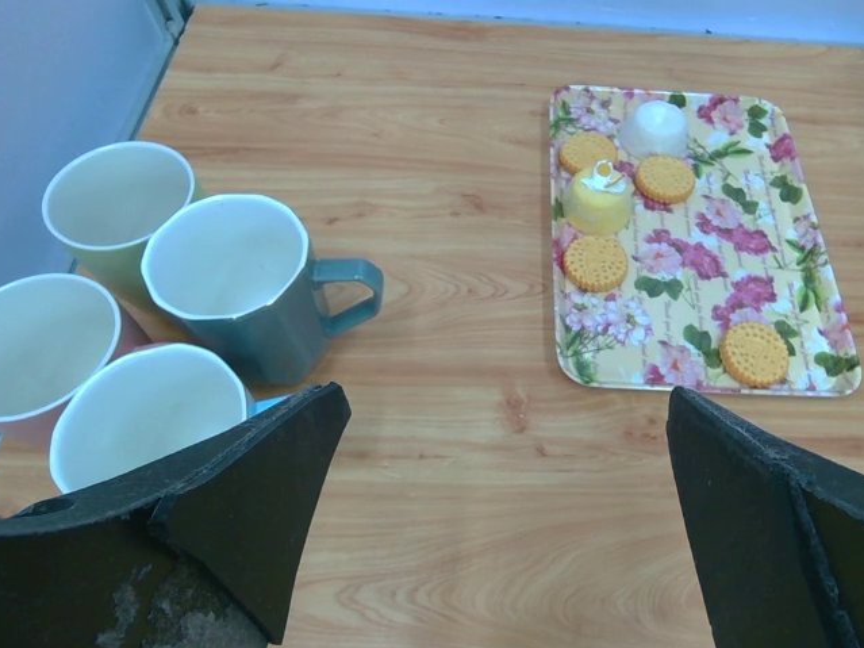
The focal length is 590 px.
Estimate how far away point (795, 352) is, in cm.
42.0
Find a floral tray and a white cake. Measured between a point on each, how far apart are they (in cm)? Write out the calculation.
Floral tray: pixel (730, 267), depth ≈ 45.2 cm
White cake: pixel (655, 129), depth ≈ 48.5 cm
Gap in the image plane ≈ 12.9 cm
Depth gap = 48.5 − 45.2 = 3.3 cm
Distance = √(gap in the image plane² + depth gap²) = √(12.9² + 3.3²) = 13.3 cm
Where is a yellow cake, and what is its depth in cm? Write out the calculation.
Location: (599, 192)
Opposite edges: (598, 163), (598, 234)
Span in pixels = 234 − 163 = 71 px
Actual span ≈ 5.5 cm
Distance from the camera = focal length × actual span ÷ span in pixels = 590 × 5.5 ÷ 71 = 45.7 cm
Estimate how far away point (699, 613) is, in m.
0.335
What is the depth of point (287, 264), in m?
0.338
